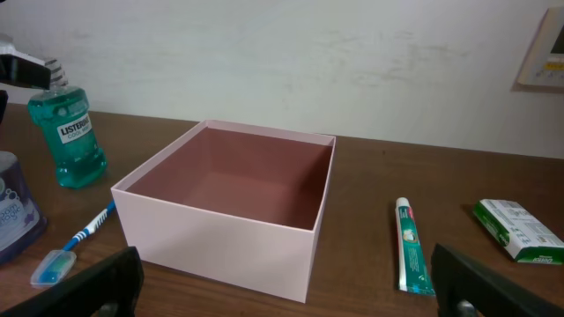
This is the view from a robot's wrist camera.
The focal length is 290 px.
finger-to-green packet at x=530, y=241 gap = 36.0 cm
jaw tips to the container at x=220, y=202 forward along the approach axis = 26.7 cm
lateral and vertical TCP move to the toothpaste tube at x=416, y=284 = Right 13.5 cm, then down 16.1 cm
the container at x=220, y=202 lateral position vs fingertips = Left 8.4 cm
gap fingertips the teal Listerine mouthwash bottle = 40.4 cm
the toothpaste tube at x=416, y=284 offset from the jaw tips along pointing direction = 13.3 cm
